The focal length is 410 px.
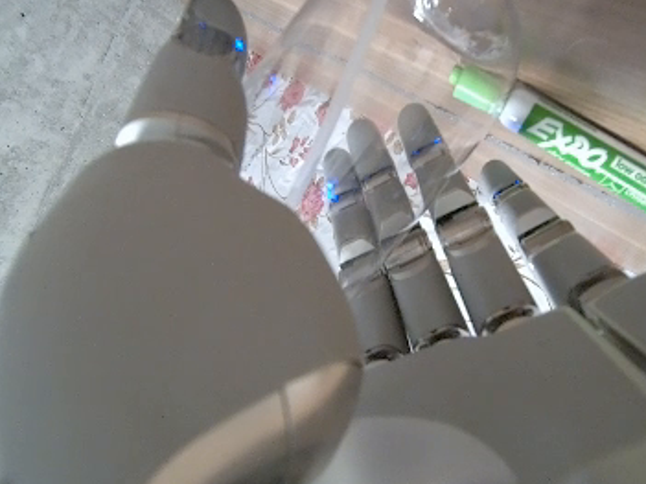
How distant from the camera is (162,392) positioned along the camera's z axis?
1.64 inches

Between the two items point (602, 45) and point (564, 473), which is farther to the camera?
point (602, 45)

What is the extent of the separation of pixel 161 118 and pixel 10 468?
5.0cm

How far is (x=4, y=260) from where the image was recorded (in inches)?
31.46

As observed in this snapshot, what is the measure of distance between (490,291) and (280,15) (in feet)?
1.075

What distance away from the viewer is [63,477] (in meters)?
0.038

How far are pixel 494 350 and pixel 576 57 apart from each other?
4.61 inches

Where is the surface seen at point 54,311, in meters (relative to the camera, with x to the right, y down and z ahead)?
(-0.027, 0.007, 0.045)

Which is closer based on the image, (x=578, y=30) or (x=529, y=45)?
(x=578, y=30)

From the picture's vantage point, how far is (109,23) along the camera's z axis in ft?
2.319

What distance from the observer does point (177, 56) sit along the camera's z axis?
0.269ft

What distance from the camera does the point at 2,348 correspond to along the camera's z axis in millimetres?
44

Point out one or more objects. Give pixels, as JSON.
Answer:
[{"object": "clear dispenser bottle", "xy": [376, 32]}, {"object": "green-capped Expo marker", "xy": [586, 177]}]

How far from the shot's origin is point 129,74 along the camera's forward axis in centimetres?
76.7

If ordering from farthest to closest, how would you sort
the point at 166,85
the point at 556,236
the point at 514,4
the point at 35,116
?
the point at 35,116 → the point at 514,4 → the point at 556,236 → the point at 166,85

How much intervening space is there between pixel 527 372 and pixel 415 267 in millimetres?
54

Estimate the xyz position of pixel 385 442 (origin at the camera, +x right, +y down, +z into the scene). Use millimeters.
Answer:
(8, 24, 53)

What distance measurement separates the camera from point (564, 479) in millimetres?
45
